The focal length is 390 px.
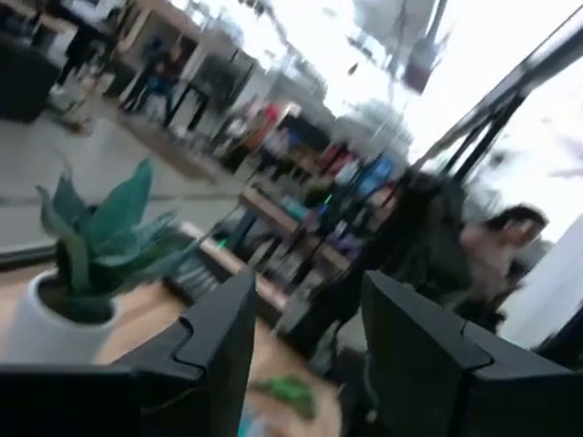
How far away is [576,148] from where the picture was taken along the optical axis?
11.701ft

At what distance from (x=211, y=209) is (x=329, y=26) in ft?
8.299

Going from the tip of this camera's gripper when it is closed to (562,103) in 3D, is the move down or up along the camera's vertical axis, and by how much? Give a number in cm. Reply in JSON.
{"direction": "up", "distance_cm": 97.4}

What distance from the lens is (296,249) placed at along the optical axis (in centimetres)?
176.7

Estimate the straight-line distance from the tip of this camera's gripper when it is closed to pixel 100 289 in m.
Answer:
0.324

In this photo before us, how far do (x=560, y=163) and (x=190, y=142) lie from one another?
417.2cm

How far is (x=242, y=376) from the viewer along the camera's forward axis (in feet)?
0.273

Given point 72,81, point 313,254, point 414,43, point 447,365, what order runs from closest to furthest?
point 447,365, point 313,254, point 72,81, point 414,43

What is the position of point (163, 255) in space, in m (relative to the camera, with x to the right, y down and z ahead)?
(-0.111, 0.032, 0.336)

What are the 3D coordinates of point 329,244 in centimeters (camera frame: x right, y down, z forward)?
(17.4, 12.0, 181.7)

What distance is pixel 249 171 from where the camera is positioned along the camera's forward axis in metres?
5.413

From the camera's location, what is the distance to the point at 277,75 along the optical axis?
490.7 cm

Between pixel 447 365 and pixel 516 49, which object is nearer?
pixel 447 365

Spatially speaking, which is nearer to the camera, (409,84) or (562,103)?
(562,103)

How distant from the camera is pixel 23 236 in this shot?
1959mm

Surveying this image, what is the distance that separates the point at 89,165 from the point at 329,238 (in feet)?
7.895

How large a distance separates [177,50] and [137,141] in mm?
1189

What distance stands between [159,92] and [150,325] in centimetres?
475.0

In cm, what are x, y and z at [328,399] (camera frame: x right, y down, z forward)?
(6.4, 31.6, 68.2)

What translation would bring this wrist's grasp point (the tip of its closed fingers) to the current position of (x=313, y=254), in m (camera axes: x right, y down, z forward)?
(0.091, 0.139, 1.643)

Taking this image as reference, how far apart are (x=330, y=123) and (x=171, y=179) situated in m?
2.006

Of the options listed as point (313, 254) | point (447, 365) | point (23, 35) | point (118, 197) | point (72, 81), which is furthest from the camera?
point (72, 81)

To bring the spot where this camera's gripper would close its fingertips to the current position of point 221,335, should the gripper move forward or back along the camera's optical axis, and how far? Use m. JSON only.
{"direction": "back", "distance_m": 0.042}

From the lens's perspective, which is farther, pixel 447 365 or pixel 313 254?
pixel 313 254

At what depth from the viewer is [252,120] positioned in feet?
16.699

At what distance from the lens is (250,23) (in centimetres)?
472.8

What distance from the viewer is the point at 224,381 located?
67mm
